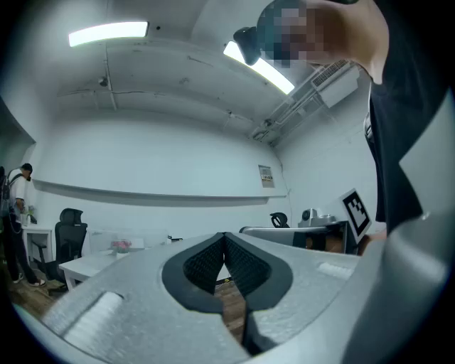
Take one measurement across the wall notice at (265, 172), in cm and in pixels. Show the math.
Actual size ≈ 51.9 cm
Endpoints: (264, 165), (268, 187)
Size in pixels = sqrt((268 - 264)^2 + (187 - 165)^2) = 22 px
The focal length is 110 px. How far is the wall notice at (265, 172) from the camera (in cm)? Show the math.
Depth = focal length * actual size / size in pixels = 110 * 51.9 / 22 = 259.5 cm
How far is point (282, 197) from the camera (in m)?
2.553
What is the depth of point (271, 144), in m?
2.913
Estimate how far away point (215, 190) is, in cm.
171.0
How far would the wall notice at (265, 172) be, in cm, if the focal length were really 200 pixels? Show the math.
Depth = focal length * actual size / size in pixels = 200 * 51.9 / 22 = 471.8 cm
